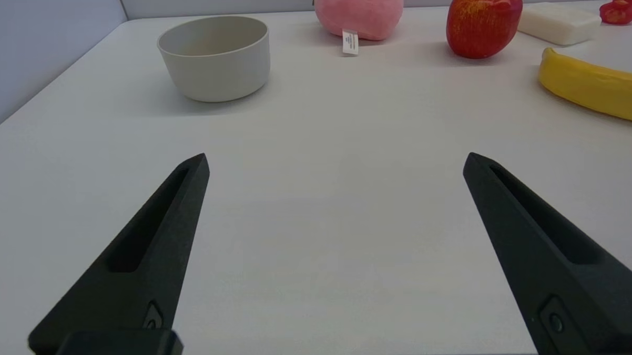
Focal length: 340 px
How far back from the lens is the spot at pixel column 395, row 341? 17.3 centimeters
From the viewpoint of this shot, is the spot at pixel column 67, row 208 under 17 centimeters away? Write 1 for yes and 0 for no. 0
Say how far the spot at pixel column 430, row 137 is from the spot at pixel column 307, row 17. 35.0 centimeters
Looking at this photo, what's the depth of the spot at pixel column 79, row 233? 22.9 centimeters
